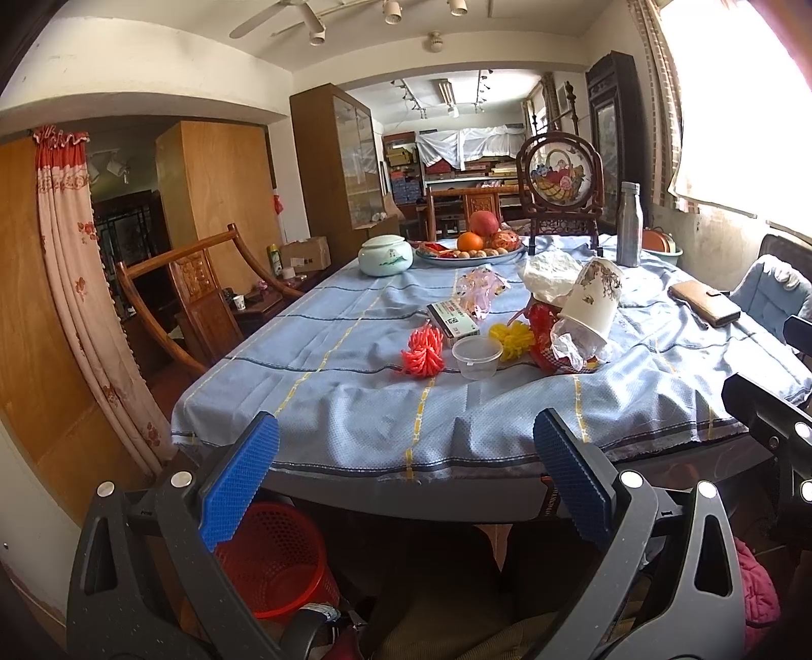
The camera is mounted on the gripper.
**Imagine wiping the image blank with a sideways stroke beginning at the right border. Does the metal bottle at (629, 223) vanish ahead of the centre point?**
Yes.

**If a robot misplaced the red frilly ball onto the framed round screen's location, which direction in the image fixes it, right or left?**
Left.

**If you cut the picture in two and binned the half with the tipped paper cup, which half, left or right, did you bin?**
Right.

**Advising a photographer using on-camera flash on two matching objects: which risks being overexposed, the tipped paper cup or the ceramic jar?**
The tipped paper cup.

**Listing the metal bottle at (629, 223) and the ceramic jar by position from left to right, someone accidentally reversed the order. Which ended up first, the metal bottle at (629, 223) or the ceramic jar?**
The metal bottle.

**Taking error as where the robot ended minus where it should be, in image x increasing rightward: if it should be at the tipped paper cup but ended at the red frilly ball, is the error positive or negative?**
Negative.

